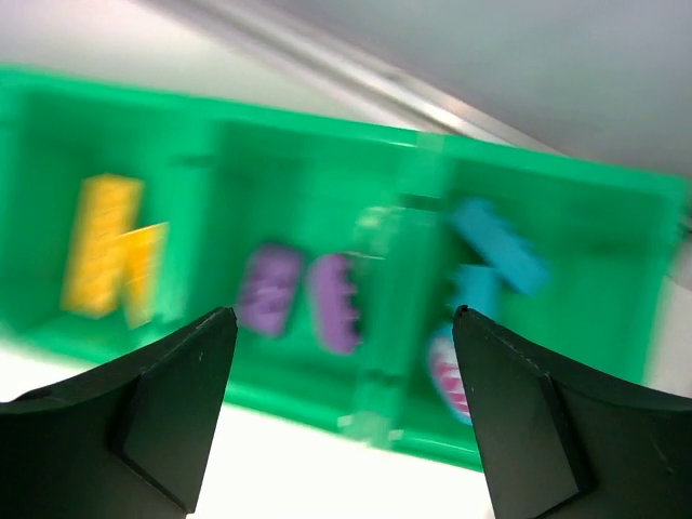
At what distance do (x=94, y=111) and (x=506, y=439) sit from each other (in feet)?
0.898

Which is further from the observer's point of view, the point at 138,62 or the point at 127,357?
the point at 138,62

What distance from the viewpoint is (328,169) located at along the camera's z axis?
286 mm

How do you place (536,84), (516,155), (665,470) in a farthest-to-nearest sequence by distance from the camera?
(536,84)
(516,155)
(665,470)

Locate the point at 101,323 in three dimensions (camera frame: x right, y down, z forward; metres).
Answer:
(-0.168, 0.046, 0.294)

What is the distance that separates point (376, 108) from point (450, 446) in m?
0.222

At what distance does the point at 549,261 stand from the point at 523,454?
207mm

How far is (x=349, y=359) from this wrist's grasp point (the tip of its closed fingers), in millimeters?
144

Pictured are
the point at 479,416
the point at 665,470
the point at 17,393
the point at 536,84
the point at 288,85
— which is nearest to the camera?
the point at 665,470

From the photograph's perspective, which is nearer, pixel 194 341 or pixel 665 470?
pixel 665 470

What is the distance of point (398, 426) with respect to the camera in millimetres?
238

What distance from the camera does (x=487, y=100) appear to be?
0.290 meters

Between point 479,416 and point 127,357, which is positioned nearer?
point 127,357

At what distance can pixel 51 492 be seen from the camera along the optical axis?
6.2 centimetres

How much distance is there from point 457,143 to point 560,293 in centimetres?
13.3

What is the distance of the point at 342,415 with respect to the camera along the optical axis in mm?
244

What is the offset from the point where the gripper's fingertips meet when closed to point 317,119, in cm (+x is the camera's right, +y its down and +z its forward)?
(-1.2, -8.9, 6.2)

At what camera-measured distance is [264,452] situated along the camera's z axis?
297 millimetres

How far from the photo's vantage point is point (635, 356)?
0.195 metres

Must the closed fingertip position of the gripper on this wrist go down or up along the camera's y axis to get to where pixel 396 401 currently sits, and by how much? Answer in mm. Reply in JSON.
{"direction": "down", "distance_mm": 50}

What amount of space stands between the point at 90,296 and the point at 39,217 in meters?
0.063

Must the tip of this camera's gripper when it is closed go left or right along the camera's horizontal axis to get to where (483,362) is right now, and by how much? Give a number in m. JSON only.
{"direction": "right", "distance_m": 0.038}

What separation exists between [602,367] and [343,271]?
0.148 metres

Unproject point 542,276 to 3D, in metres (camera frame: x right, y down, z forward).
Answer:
(0.116, 0.011, 0.245)

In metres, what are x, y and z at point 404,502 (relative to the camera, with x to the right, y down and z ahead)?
(0.042, 0.165, 0.284)

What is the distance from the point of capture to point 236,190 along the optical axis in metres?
0.263

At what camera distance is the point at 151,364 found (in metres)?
0.093
